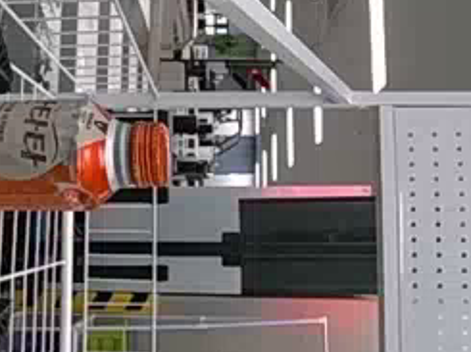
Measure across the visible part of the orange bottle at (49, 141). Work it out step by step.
Actual span ≈ 5.8 cm
Endpoints: (49, 102), (49, 208)
Apparent span = 208 − 102 = 106 px
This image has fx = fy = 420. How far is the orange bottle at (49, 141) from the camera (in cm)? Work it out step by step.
Depth = focal length × actual span ÷ apparent span = 420 × 5.8 ÷ 106 = 23.0 cm
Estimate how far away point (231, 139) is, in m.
8.44
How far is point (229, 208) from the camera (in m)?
2.14
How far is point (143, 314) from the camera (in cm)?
206.3
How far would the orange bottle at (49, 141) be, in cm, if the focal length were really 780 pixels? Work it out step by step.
Depth = focal length × actual span ÷ apparent span = 780 × 5.8 ÷ 106 = 42.7 cm
